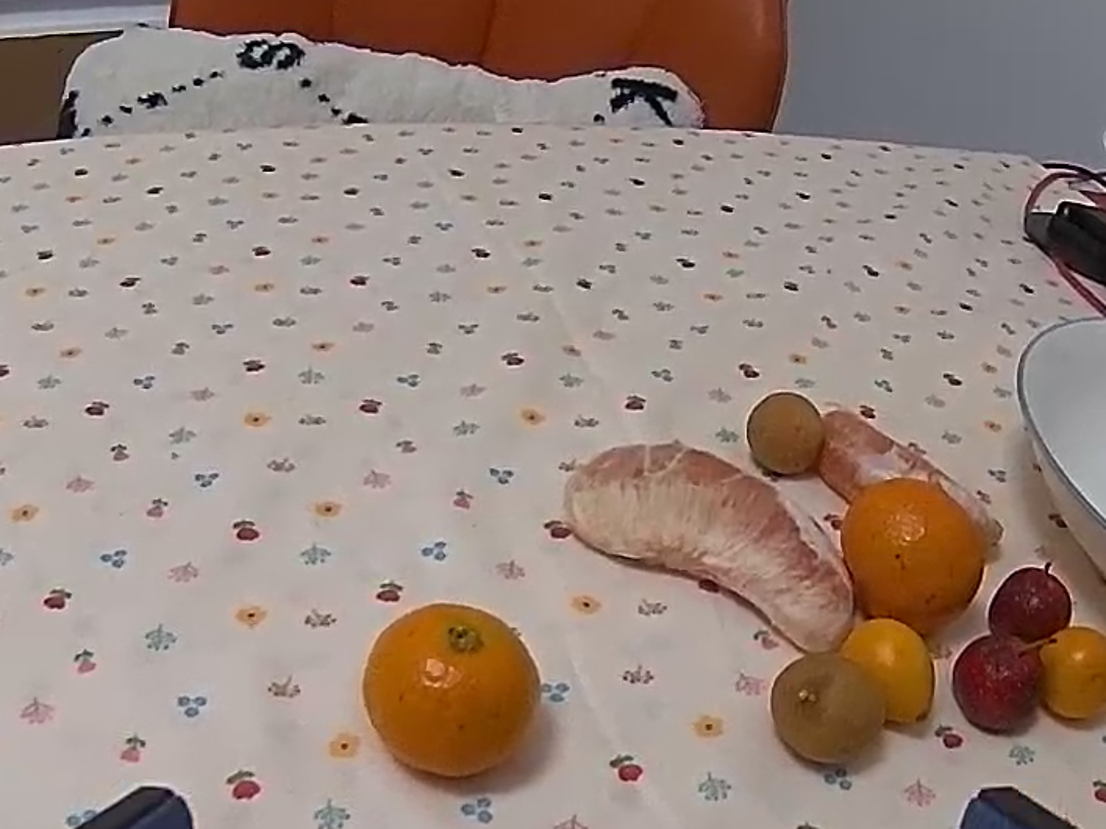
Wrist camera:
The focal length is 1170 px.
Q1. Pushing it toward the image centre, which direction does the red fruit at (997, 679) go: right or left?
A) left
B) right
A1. A) left

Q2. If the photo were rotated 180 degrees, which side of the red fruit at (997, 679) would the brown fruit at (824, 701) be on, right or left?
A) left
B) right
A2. B) right

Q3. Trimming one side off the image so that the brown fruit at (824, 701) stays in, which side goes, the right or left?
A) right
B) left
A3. B) left

